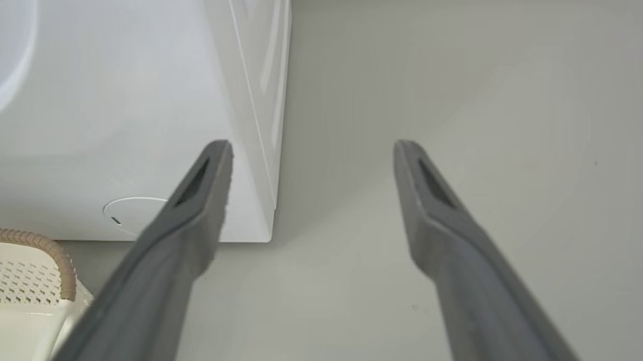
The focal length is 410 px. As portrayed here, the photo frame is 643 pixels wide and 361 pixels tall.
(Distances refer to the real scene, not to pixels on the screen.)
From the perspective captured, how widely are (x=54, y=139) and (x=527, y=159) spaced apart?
0.569m

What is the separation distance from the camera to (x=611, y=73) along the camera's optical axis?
26.10 inches

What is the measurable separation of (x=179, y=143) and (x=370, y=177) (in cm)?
31.0

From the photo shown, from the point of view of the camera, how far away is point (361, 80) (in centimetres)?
67.5

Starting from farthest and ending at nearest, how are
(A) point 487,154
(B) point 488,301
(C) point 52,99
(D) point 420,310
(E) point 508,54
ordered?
(E) point 508,54 > (A) point 487,154 > (D) point 420,310 > (C) point 52,99 > (B) point 488,301

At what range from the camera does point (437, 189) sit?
0.094 metres

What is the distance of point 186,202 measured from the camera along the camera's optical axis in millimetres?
88

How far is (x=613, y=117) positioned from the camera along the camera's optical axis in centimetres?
61.5

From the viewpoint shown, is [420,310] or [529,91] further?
[529,91]

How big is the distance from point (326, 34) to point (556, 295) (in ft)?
1.803

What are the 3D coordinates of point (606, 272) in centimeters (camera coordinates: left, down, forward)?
(-33.2, 10.7, 49.3)

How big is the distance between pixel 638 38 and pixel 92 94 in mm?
871

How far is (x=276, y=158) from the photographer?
0.540m

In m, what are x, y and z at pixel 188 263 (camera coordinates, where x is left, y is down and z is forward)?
(0.026, 0.016, 0.080)

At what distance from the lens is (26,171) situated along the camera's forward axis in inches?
13.98

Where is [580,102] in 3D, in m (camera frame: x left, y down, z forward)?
(-0.403, -0.122, 0.631)

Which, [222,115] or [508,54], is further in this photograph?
[508,54]

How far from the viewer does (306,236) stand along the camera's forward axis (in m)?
0.526

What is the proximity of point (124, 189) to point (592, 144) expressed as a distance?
618mm

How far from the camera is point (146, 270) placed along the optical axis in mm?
72

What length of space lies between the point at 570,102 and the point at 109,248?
697 mm

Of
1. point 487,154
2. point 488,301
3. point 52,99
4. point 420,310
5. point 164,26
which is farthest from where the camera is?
point 487,154

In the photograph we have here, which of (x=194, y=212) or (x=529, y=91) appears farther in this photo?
(x=529, y=91)
